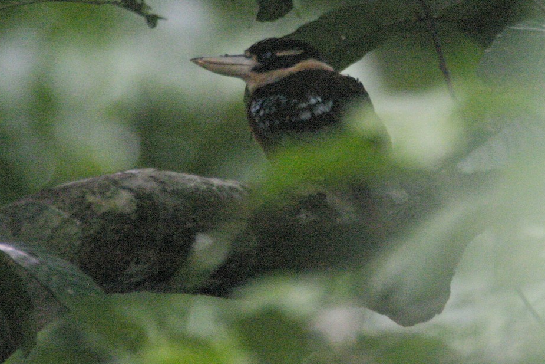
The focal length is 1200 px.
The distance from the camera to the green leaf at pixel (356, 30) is 84.5 centimeters.
